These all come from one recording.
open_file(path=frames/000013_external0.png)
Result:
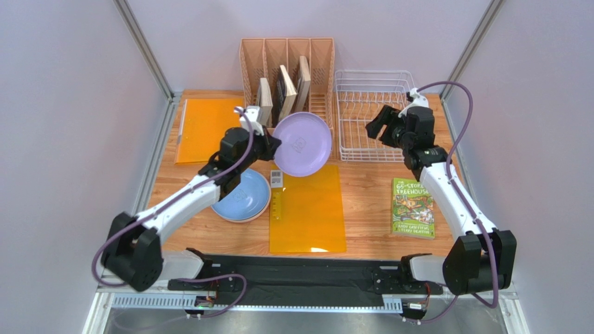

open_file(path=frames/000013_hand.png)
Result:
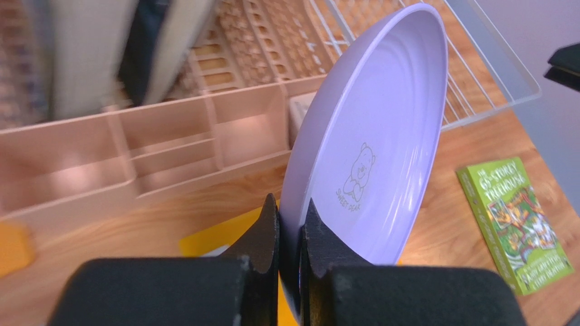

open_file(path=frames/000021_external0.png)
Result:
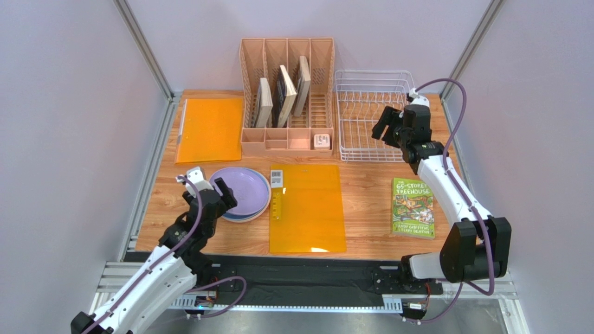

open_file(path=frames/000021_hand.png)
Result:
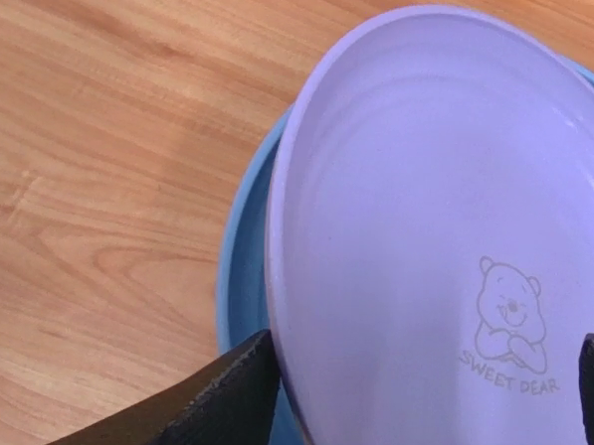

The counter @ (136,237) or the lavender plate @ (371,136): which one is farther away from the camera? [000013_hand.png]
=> The counter
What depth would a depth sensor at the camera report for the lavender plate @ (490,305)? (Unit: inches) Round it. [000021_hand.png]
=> 7 inches
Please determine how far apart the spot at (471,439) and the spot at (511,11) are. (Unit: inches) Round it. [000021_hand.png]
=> 8 inches
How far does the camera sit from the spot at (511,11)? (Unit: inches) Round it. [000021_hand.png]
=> 11 inches
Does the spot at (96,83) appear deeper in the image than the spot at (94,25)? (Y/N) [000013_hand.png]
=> Y
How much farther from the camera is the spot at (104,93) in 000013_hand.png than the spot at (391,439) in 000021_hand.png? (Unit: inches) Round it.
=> 3 inches
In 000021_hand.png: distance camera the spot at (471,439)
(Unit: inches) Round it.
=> 6 inches
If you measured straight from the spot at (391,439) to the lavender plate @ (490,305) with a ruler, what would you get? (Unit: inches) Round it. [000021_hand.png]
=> 2 inches
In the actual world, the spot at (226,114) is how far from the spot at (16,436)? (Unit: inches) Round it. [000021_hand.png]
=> 5 inches
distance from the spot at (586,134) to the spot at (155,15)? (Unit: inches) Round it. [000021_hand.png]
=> 7 inches
